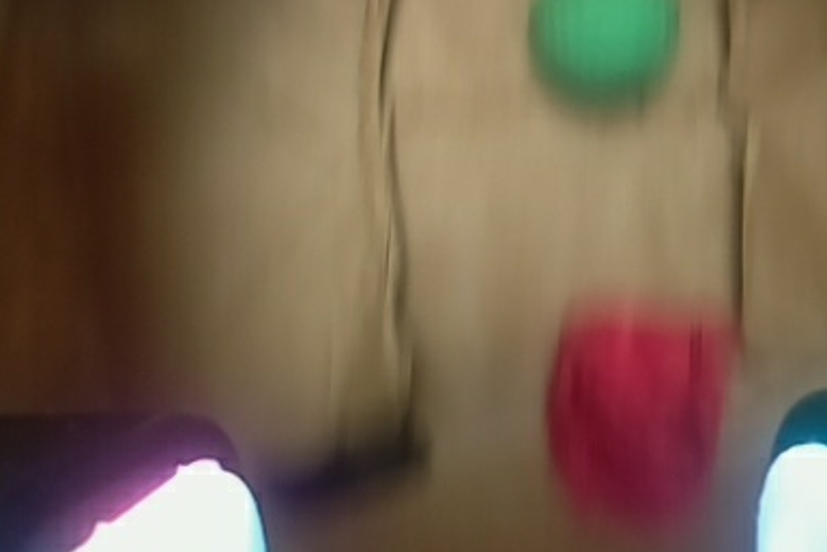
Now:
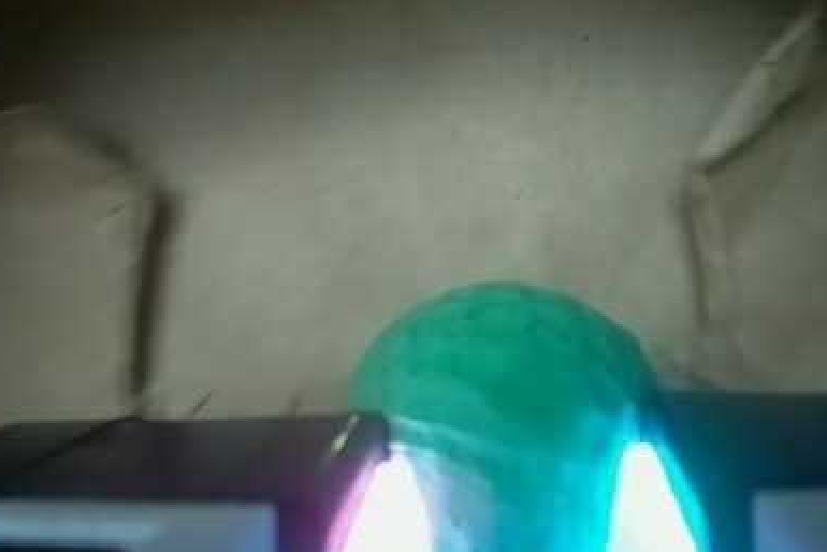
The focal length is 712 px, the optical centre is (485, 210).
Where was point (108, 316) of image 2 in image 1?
[359, 27]
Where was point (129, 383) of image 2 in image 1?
[372, 70]
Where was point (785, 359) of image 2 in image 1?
[768, 81]
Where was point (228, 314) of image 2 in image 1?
[435, 30]
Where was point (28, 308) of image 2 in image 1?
[305, 18]
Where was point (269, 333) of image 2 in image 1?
[461, 44]
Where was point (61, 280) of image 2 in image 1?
[327, 1]
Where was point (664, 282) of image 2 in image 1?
[702, 29]
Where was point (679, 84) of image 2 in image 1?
out of view
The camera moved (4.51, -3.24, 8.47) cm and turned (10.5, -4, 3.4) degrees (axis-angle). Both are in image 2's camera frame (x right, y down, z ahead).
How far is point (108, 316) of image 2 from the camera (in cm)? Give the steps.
Same point in image 1: (359, 27)
Lens distortion: too large to triangulate
Estimated depth ≈ 12.8 cm
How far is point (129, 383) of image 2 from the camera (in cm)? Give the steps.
Same point in image 1: (372, 70)
Lens distortion: small
With the camera's turn undone = (372, 70) rotated by (-10.5, 4, -3.4) degrees = (420, 208)
Parallax in x = 420 − 129 = 291 px
Pixels from centre = 420 − 485 = -65 px
Depth = (focal length × move right − pixels from centre × move ahead) / parallax = (712 × 4.51 − (-65) × 8.47) / 291 = (3211.12 − (-550.55)) / 291 = 3761.67 / 291 = 12.9 cm
